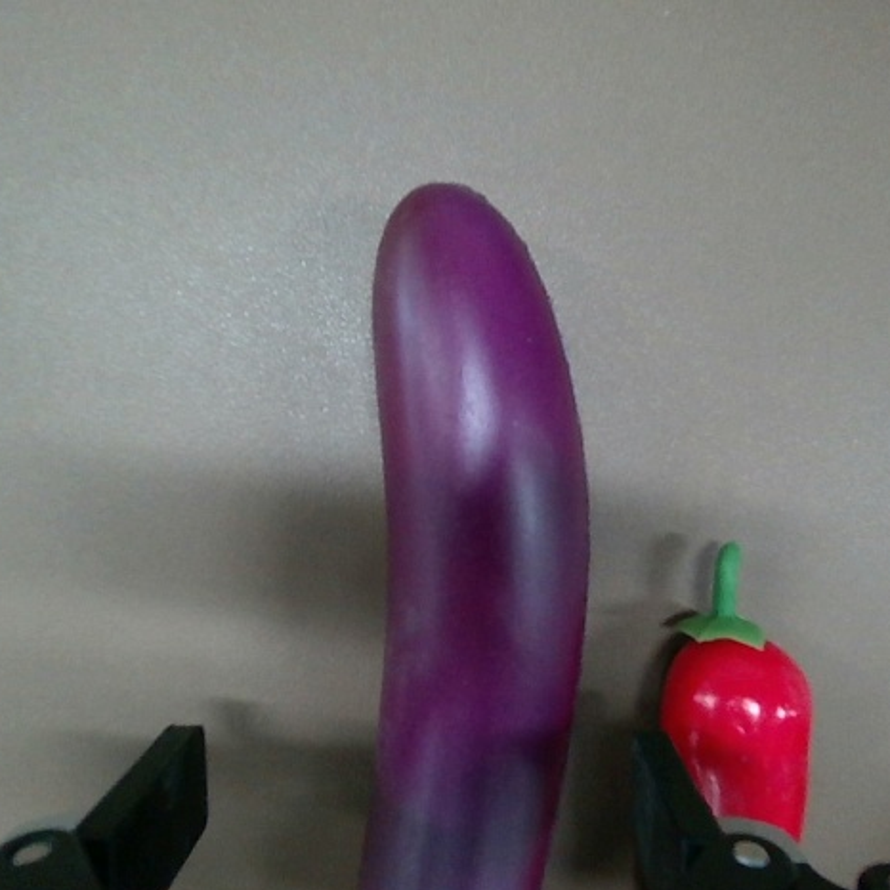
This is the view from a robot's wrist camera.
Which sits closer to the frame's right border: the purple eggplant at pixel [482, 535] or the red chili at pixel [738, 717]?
the red chili
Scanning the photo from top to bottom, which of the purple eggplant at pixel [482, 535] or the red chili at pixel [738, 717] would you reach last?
the red chili
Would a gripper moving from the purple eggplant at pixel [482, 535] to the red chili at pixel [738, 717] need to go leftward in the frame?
no
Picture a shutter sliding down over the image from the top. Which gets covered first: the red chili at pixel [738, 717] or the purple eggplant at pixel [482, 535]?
the purple eggplant
